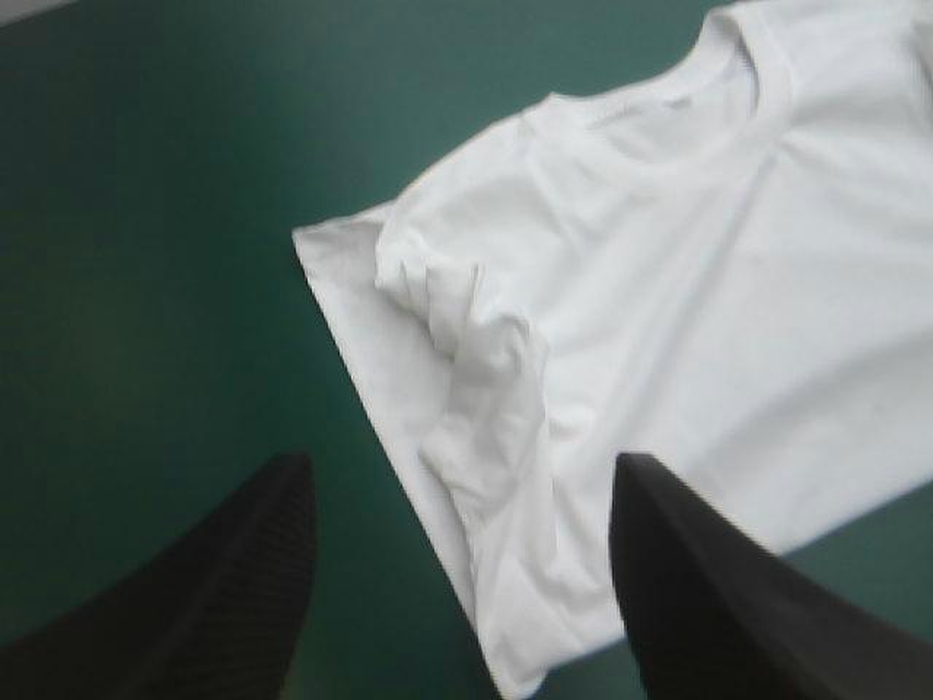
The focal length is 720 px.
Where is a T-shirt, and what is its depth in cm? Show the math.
Position in the image: (675, 266)
Opposite edges: (579, 98), (807, 540)
Size in pixels = sqrt((807 - 579)**2 + (540 - 98)**2) = 497 px
Physical size ~ 30.7 cm
Depth = focal length * physical size / size in pixels = 720 * 30.7 / 497 = 44.5 cm
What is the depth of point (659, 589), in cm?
9.5
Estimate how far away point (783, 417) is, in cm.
40.4
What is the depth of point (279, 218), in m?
0.478
